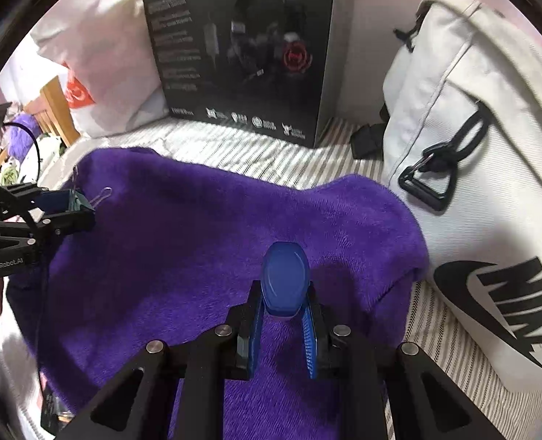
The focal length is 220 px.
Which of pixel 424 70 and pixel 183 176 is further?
pixel 183 176

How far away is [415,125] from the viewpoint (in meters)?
0.102

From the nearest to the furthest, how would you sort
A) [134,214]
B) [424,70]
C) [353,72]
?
[424,70]
[134,214]
[353,72]

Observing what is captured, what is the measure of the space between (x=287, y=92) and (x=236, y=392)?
0.780ft

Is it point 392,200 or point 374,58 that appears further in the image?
point 374,58

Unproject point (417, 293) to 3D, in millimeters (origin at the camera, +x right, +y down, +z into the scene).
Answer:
(111, 55, 137)

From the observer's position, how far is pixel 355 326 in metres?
0.121

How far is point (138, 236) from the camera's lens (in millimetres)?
165

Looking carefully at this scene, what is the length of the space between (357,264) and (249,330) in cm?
8.9

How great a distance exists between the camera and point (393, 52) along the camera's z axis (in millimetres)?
160

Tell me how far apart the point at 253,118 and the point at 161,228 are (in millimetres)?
147

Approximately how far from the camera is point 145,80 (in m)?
0.220

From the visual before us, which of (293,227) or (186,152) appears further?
(186,152)

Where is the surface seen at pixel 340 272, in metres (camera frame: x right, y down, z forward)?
(0.046, 0.034, 0.141)

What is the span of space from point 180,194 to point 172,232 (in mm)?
32

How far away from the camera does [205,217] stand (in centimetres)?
17.0

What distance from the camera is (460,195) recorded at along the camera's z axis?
8.6 cm

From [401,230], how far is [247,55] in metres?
0.192

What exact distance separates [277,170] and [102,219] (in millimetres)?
182

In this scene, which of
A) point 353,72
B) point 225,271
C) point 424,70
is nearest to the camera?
point 424,70

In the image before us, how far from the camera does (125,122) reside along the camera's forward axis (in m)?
0.254

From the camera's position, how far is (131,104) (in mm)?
235

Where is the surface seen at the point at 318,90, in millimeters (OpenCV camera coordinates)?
(39, -114, 169)
